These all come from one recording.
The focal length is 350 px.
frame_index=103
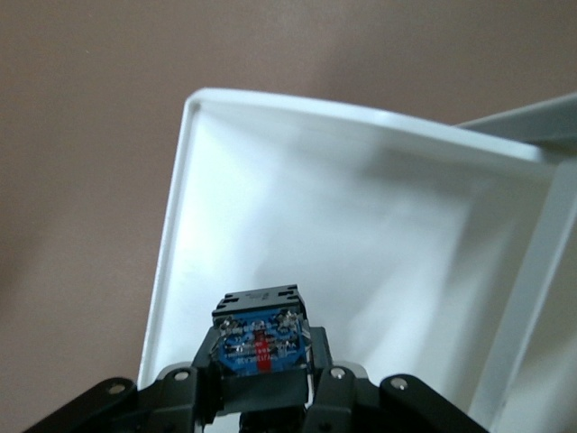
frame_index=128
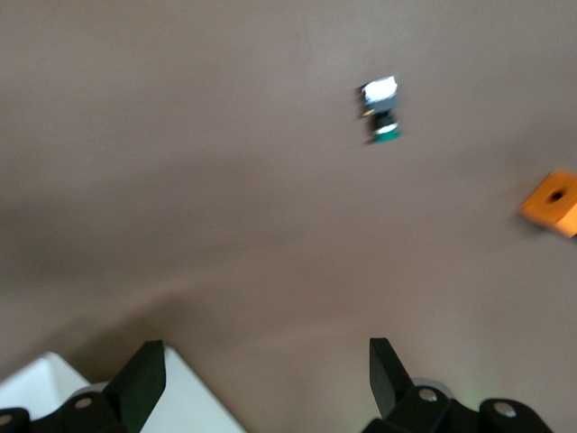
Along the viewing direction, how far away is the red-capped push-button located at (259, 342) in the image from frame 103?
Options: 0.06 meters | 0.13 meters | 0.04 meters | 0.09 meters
0.13 meters
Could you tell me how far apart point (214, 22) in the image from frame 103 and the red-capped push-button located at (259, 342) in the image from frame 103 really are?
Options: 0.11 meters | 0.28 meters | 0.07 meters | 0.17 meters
0.28 meters
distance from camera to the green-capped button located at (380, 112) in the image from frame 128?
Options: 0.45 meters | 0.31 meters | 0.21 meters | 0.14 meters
0.45 meters
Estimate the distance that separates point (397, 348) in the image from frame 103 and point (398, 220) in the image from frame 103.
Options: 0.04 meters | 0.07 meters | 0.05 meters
0.07 meters
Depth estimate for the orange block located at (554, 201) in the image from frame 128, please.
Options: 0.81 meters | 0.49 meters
0.49 meters
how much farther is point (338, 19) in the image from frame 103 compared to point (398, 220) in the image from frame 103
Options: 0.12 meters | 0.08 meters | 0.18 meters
0.12 meters
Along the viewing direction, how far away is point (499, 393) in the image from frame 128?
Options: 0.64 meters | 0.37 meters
0.64 meters
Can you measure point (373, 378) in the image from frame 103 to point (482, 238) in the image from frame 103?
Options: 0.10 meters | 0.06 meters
0.10 meters
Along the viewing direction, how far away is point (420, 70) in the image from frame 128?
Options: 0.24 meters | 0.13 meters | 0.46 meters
0.46 meters
